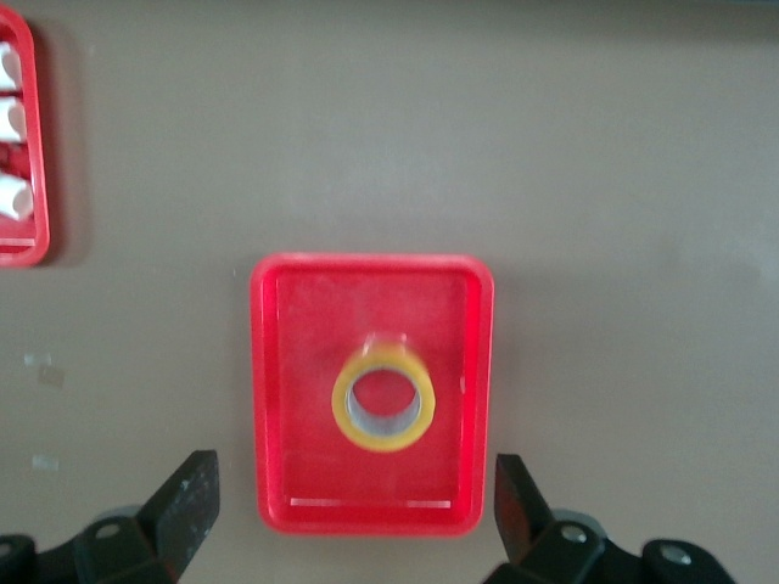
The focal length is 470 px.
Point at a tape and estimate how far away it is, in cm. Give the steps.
Position in the image: (384, 442)
Edges: (346, 361), (421, 436)
Size in the image = √((421 - 346)² + (436 - 361)²) = 106 px
Physical size ≈ 11.6 cm
Distance from the camera = focal length · physical size / size in the image = 470 · 11.6 / 106 = 51.4 cm
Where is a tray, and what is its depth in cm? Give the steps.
Position in the image: (304, 318)
Edges: (369, 534), (372, 254)
Size in the image = √((372 - 369)² + (534 - 254)²) = 280 px
Physical size ≈ 32.9 cm
Distance from the camera = focal length · physical size / size in the image = 470 · 32.9 / 280 = 55.2 cm
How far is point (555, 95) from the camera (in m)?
0.506
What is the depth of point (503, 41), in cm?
49.8
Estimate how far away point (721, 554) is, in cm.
58.7
